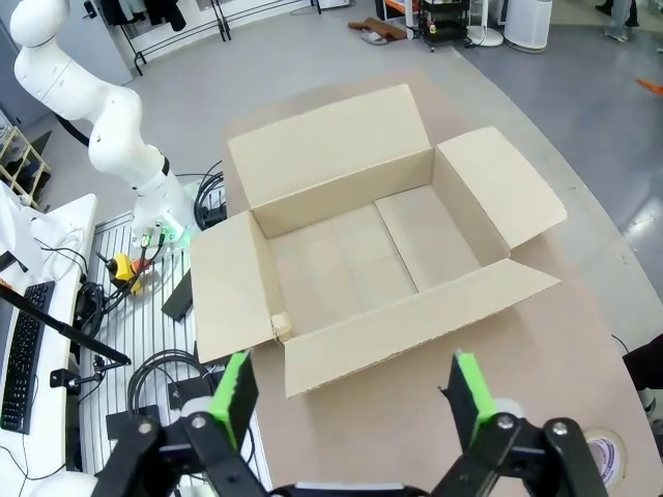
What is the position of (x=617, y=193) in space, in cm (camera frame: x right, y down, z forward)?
(163.5, -37.0, 164.4)

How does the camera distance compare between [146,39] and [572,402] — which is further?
[146,39]

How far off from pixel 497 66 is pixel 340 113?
2508 millimetres

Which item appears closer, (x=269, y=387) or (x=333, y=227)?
(x=269, y=387)

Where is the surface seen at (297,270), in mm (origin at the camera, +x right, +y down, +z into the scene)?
(-61, 23, 655)

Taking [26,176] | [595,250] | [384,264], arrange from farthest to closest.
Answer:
[26,176] > [595,250] > [384,264]

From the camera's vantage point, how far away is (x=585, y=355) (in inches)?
19.26

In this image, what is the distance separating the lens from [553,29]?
8.978 feet

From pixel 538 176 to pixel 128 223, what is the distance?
107.5 centimetres

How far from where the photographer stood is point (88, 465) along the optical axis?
63.2 centimetres

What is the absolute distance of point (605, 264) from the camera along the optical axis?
4.751 ft

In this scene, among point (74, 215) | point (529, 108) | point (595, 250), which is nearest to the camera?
point (74, 215)

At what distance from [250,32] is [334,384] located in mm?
3821

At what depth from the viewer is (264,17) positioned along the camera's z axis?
3.421m

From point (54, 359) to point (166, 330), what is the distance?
333 millimetres

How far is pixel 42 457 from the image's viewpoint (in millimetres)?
578

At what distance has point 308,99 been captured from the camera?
0.943m

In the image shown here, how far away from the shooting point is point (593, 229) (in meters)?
1.555

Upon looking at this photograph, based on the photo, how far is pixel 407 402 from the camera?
0.511m

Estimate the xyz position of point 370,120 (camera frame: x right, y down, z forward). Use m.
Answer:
(0.067, -0.239, 0.612)

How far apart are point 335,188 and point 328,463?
1.478 ft

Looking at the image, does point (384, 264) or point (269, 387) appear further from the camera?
point (384, 264)

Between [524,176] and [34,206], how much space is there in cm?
340.1
